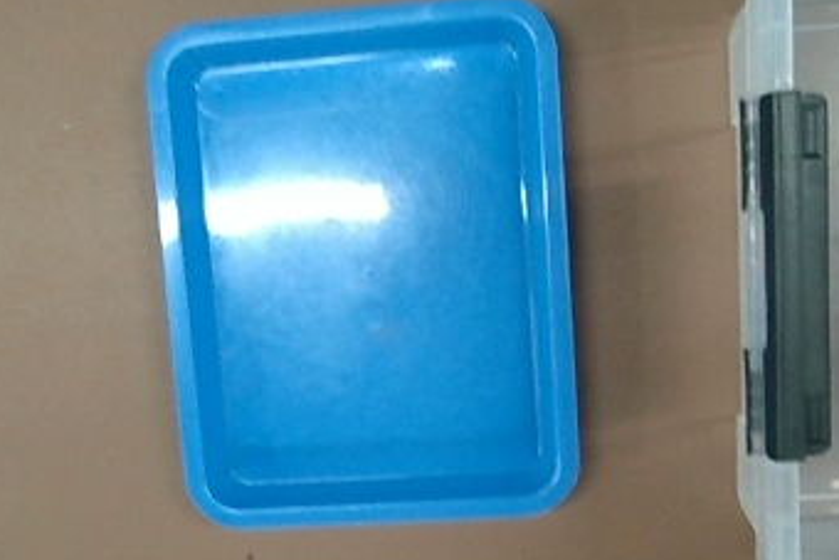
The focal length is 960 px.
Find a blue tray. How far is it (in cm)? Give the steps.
Pixel: (361, 205)
Edge pixels: (349, 11), (380, 518)
Apparent size = √((380 - 349)² + (518 - 11)²) = 508 px
True size ≈ 33.0 cm
Depth = focal length · true size / apparent size = 960 · 33.0 / 508 = 62.4 cm
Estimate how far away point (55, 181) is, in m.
0.66
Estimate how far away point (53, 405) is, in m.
0.68
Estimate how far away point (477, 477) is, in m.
0.66
